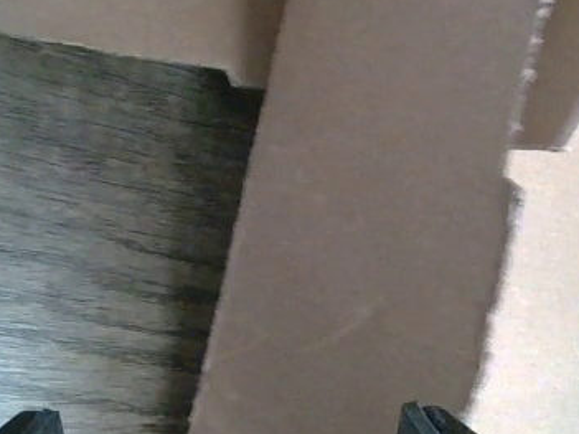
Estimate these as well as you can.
Measure the surface at column 470, row 358 to the surface at column 27, row 317, straight line. (in cm)
Answer:
9.4 centimetres
Is the surface at column 470, row 358 nearer the camera than the surface at column 309, row 180, or is it the reverse?
Answer:
the surface at column 470, row 358
Distance of the surface at column 27, row 317 from the lens? (in cm)
Answer:
14.0 centimetres
Tell me if the surface at column 25, row 400 is nearer to the camera than 21 centimetres. Answer yes or no.
Answer:
yes
Find the depth of the surface at column 479, row 231. (in cm)
Answer:
10.7 centimetres
